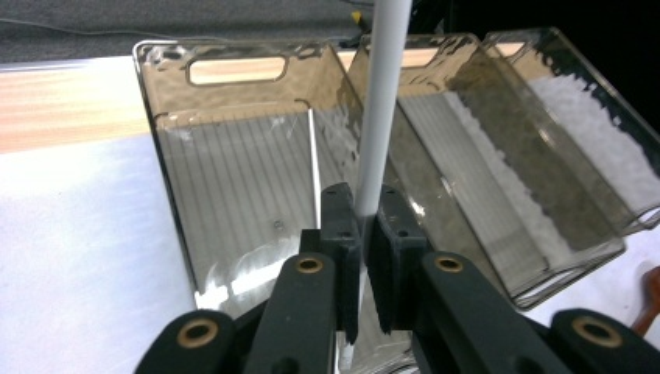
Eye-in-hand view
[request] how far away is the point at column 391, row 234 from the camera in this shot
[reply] 8.0 cm
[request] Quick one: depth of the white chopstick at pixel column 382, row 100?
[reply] 7.3 cm
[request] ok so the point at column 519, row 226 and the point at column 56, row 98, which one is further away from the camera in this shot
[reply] the point at column 519, row 226
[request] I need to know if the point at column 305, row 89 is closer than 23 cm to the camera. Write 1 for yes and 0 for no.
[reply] 0
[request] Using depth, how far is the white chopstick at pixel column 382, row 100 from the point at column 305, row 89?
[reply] 27.4 cm
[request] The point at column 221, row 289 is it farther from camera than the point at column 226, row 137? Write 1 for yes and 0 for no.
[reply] 0
